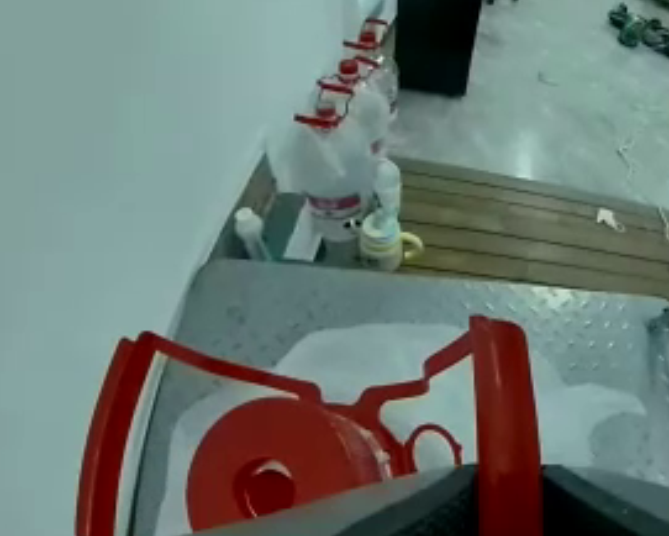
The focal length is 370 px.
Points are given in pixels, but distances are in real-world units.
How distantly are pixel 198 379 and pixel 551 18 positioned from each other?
3787mm

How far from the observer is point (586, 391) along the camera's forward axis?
56.3cm

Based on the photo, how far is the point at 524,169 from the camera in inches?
61.11

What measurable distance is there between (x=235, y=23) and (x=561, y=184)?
142.6 cm

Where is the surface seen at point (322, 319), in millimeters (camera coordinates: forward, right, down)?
(737, -25, 97)

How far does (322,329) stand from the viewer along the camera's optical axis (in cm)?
72.3

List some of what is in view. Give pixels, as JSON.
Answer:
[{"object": "red cap", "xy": [275, 463]}, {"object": "red carry handle", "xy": [504, 500]}]

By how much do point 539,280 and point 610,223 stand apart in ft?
1.696

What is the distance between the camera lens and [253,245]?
97.5cm

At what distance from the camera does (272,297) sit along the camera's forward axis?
2.568 feet

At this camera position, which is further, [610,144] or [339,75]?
[610,144]

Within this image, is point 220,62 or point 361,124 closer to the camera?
point 220,62

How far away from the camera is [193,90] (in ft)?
2.509

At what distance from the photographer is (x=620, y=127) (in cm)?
171.3

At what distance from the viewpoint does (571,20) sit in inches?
105.09

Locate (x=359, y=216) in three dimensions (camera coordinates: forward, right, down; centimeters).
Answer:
(130.9, 7.9, -17.6)

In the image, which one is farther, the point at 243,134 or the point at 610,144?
the point at 610,144

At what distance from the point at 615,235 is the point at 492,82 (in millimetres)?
1325
